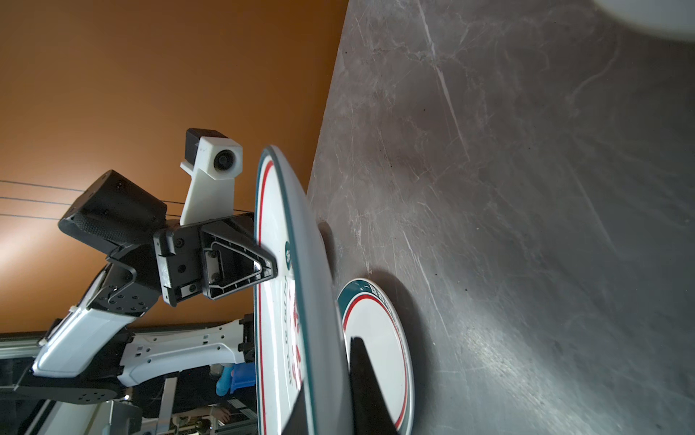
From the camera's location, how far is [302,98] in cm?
66.6

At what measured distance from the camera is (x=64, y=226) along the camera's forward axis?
0.737 feet

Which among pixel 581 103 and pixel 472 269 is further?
pixel 472 269

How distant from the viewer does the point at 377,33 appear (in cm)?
45.3

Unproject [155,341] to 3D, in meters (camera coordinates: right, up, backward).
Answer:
(-0.331, -0.220, -0.438)

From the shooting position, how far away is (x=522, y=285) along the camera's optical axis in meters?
0.19

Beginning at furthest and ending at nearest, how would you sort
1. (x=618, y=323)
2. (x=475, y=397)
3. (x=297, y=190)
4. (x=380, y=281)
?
(x=380, y=281), (x=475, y=397), (x=618, y=323), (x=297, y=190)

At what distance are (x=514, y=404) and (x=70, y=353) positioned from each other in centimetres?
51.4

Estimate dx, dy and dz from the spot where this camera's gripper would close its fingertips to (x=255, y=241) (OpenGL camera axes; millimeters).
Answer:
(-73, 25, -120)

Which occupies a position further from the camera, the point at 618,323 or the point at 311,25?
the point at 311,25

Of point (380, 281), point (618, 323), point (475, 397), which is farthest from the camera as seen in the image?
point (380, 281)

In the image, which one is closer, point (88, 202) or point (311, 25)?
point (88, 202)

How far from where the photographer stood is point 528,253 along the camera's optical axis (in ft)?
0.62

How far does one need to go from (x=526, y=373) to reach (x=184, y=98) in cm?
74.9

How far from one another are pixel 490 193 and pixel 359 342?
0.644 feet

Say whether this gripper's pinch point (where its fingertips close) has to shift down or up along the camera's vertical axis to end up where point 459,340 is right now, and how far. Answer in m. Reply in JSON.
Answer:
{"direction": "down", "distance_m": 0.065}

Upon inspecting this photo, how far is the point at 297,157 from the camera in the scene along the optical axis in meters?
0.71

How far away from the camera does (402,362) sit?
0.28m

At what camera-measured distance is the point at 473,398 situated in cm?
21.4

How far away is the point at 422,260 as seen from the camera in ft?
0.93

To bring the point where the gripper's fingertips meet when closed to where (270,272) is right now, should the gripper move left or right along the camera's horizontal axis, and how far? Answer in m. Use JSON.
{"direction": "left", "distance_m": 0.055}

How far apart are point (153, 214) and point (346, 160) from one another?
336 mm

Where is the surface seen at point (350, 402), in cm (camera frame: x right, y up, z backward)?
(0.3, -4.7, -6.4)

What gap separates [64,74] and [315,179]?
56.5cm

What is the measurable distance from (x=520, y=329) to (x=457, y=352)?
2.61 inches

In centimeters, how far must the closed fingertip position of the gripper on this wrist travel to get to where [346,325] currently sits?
33.9

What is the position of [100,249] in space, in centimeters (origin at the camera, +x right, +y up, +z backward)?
(-24.2, -3.7, -24.7)
